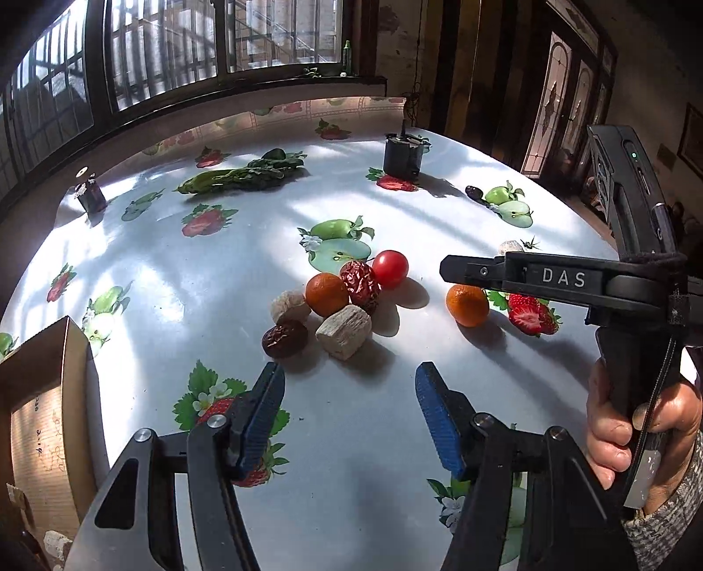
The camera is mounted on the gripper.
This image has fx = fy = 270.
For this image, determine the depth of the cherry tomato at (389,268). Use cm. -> Roughly 21 centimetres.
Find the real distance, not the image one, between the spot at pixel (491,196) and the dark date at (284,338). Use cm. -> Roughly 36 centimetres.
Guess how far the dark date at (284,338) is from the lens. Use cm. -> It's roughly 17 centimetres from the lens.
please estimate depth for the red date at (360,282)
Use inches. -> Maybe 8 inches.
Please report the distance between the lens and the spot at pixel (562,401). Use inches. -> I'd estimate 6 inches.
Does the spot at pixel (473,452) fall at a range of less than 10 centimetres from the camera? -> Yes
